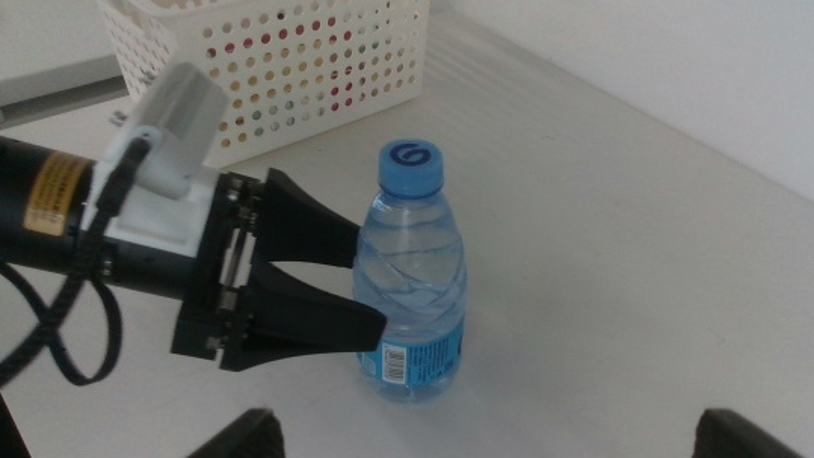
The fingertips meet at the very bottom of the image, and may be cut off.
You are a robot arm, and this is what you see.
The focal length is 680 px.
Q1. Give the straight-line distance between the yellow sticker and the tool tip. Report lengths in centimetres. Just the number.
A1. 23.8

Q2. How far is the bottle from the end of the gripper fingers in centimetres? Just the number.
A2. 23.2

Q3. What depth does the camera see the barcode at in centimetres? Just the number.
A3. 38.5

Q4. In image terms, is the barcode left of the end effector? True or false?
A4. True.

